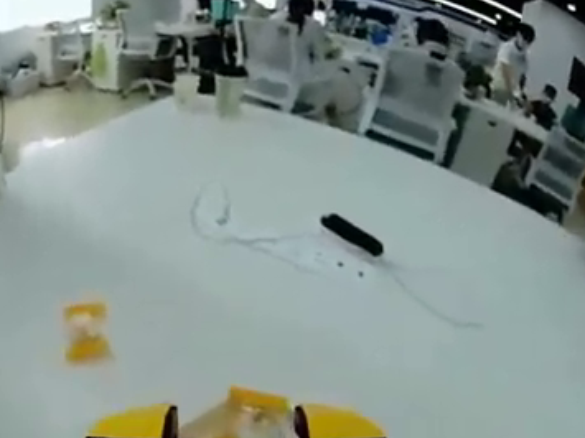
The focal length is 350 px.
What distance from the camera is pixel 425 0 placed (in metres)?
4.911

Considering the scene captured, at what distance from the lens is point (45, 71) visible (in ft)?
10.986

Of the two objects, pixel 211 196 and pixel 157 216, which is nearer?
pixel 157 216

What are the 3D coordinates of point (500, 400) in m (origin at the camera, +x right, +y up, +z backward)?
(0.287, -0.228, -0.357)

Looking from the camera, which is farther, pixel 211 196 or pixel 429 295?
pixel 211 196

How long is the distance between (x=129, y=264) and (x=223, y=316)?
0.505 feet

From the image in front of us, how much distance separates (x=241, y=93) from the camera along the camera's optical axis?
0.899 m

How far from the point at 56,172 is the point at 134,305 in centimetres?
41.0

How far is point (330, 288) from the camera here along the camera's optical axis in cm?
47.1

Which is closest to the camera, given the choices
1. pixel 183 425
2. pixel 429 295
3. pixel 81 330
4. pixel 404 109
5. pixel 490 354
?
pixel 183 425

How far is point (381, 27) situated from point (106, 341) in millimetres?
6273

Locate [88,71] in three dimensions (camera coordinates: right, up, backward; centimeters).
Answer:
(-234.2, 183.3, -337.8)

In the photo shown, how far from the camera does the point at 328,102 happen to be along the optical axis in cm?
229.8

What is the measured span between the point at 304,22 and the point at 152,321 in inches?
79.75

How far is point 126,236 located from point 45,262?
13.0cm

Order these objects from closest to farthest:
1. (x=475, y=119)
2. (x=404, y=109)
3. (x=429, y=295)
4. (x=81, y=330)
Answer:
(x=81, y=330), (x=429, y=295), (x=404, y=109), (x=475, y=119)

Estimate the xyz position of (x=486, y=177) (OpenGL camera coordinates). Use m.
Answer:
(1.571, 0.355, -2.482)

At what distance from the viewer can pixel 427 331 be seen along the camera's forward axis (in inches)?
17.28

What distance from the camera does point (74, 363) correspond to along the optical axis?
29.6cm

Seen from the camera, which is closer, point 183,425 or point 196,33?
point 183,425

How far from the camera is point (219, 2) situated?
330.4 centimetres

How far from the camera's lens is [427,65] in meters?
1.691

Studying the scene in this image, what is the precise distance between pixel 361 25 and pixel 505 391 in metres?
6.172
